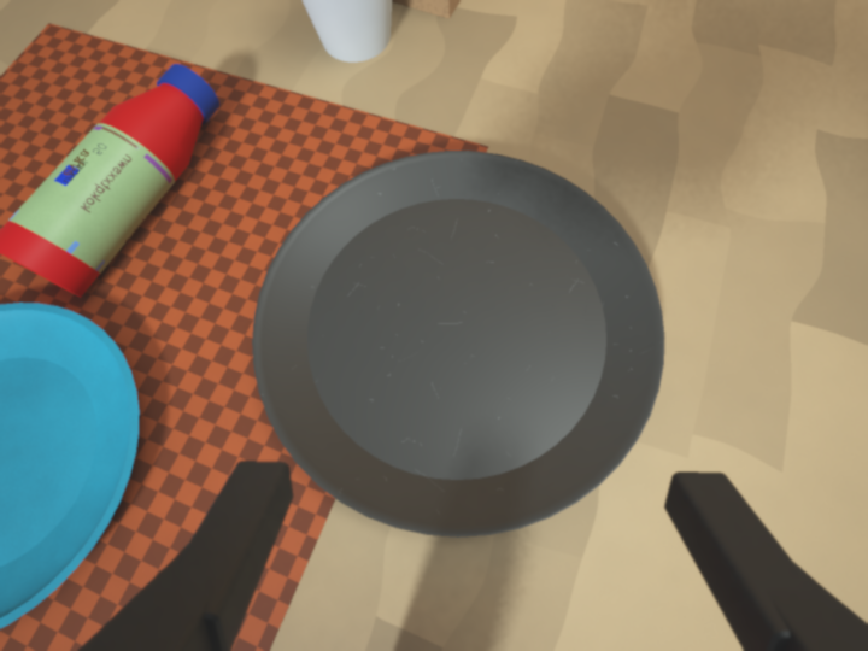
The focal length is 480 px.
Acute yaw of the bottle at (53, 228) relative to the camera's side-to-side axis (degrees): 63
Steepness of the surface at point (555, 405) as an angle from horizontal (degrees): 0
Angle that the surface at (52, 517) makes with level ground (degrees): 0
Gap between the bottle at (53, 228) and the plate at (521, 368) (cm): 7.7
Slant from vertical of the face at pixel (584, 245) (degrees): 61
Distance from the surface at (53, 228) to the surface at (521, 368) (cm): 23.0
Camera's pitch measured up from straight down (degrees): 21
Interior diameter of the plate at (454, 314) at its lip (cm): 19.2
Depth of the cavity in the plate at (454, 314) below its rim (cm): 1.2
